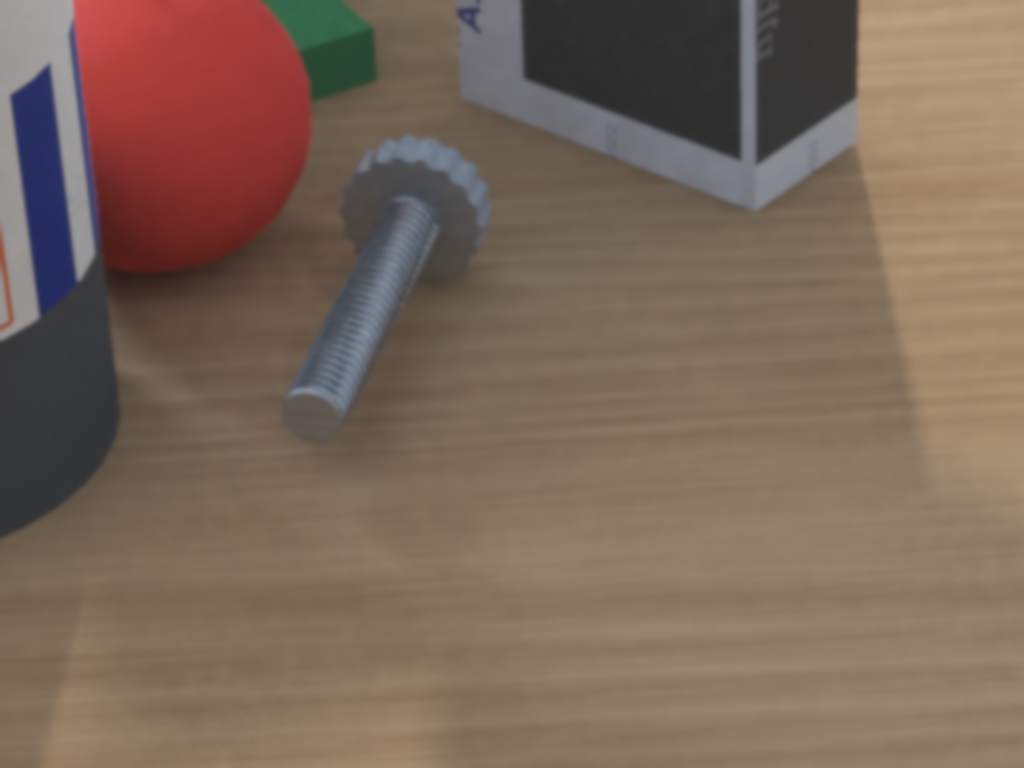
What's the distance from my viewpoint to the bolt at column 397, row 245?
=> 67.4 centimetres
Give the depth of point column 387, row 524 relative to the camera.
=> 63.2 centimetres
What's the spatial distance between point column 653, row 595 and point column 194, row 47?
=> 14.4 centimetres
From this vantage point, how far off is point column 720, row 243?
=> 70.7 centimetres
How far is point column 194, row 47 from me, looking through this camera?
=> 67.2 centimetres
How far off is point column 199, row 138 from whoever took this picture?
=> 67.1 centimetres
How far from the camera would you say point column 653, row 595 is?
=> 61.2 centimetres
